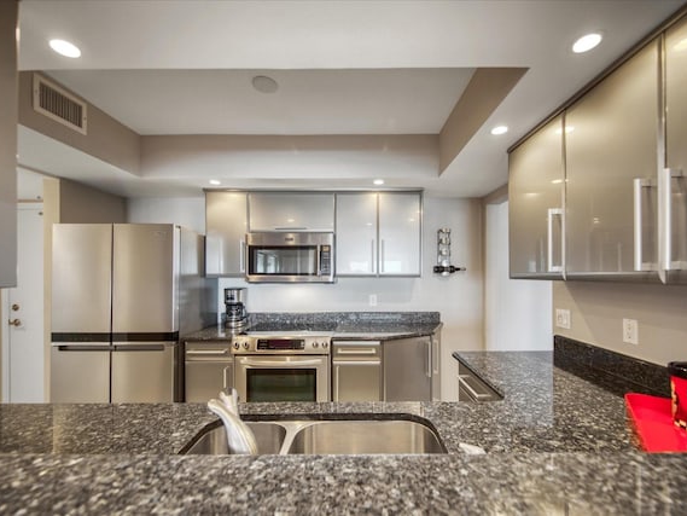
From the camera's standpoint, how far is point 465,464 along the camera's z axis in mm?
409

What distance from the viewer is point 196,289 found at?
290 centimetres

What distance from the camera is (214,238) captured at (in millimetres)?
3069

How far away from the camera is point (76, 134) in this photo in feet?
6.97

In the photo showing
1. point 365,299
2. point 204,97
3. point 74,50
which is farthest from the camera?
point 365,299

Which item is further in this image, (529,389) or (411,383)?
(411,383)

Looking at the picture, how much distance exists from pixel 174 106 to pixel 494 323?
3261mm

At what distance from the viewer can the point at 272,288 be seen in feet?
11.1

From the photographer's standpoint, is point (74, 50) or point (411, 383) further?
point (411, 383)

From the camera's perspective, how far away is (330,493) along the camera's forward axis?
0.36 metres

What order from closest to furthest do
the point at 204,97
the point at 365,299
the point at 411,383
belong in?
the point at 204,97
the point at 411,383
the point at 365,299

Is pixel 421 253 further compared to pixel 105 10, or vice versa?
pixel 421 253

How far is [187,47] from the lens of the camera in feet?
4.02

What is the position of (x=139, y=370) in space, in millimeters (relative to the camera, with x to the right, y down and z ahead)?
(-1571, 866, 2548)

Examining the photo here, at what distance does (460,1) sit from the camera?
0.99 metres

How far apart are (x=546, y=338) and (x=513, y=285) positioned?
0.55 m

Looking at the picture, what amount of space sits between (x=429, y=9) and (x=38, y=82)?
7.11 feet

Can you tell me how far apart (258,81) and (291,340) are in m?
1.87

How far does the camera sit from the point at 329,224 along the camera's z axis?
3.01 m

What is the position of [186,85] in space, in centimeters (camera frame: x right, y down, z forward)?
(-94, -104, 197)

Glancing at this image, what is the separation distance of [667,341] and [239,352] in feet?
8.47

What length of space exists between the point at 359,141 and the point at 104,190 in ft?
7.95

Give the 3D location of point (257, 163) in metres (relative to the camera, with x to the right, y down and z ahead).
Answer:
(-0.70, -0.77, 2.67)
